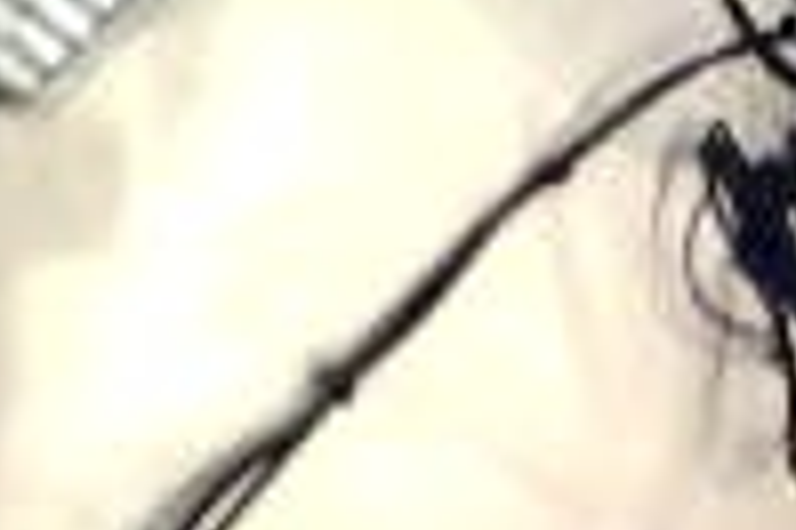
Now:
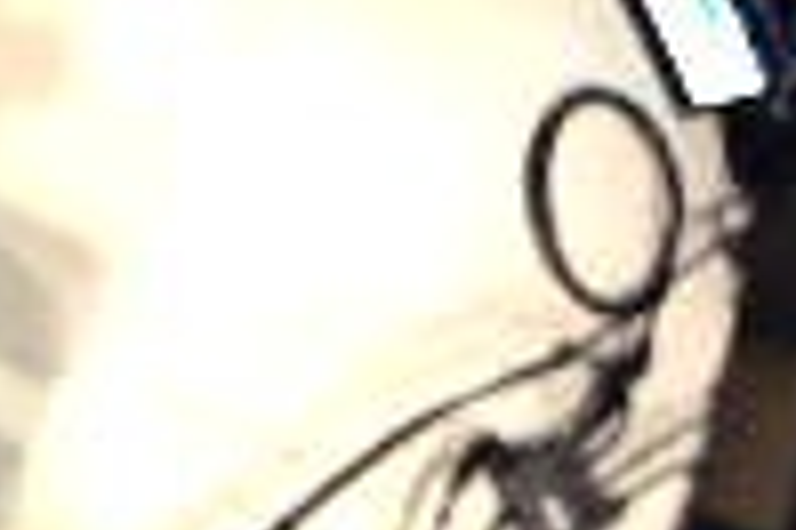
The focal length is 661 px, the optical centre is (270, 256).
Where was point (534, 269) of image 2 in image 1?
[718, 8]
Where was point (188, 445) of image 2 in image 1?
[457, 25]
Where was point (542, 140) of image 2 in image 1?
out of view
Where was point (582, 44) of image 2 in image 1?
out of view
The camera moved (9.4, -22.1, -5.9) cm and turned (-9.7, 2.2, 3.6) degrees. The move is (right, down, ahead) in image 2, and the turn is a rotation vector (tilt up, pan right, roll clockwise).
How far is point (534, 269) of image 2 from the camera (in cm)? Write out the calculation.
In image 1: (718, 8)
Lens distortion: too large to triangulate
Estimated depth: about 34.5 cm
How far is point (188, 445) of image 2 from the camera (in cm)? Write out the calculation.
In image 1: (457, 25)
Lens distortion: too large to triangulate
Estimated depth: about 28.7 cm
